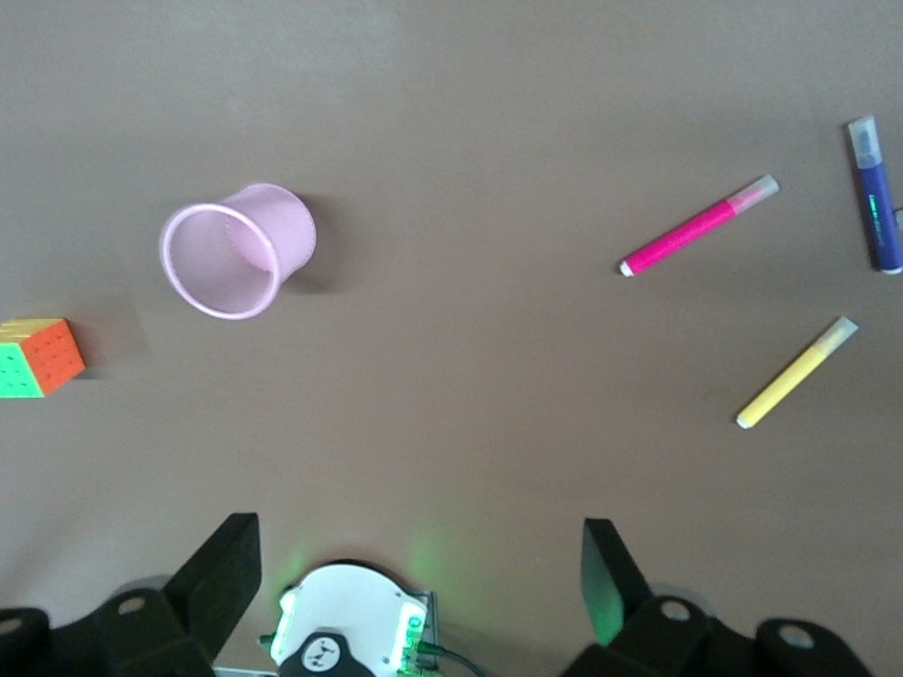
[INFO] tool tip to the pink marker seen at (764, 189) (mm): 413
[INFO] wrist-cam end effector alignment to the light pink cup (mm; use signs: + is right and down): [-192, -118]
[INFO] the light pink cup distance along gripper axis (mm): 335
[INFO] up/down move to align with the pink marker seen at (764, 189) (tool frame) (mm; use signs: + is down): -161
